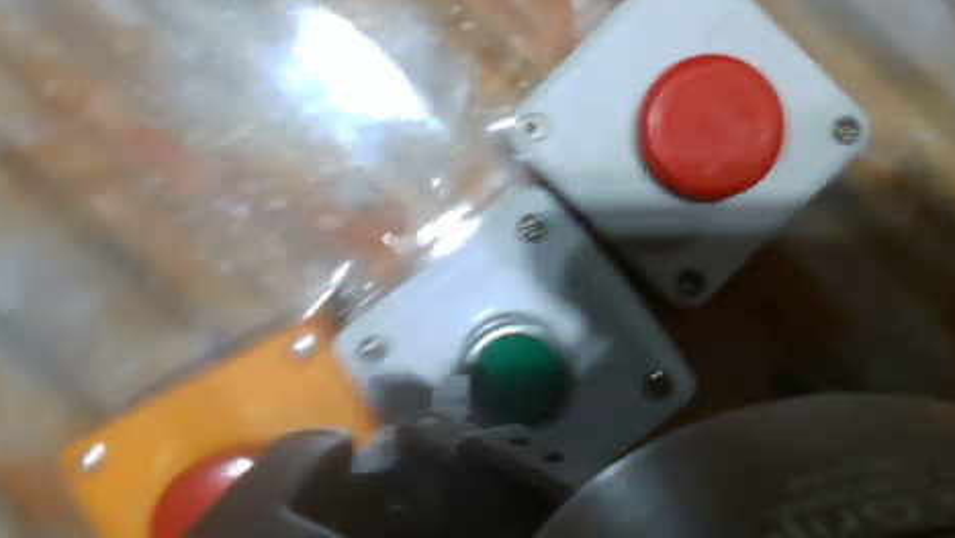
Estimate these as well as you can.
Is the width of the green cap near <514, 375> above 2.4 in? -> No.
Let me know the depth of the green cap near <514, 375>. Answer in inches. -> 9.1 in.
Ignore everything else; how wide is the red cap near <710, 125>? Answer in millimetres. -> 34 mm.
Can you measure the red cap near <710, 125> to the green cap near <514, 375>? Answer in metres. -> 0.078 m.
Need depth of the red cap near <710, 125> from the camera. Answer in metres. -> 0.220 m.
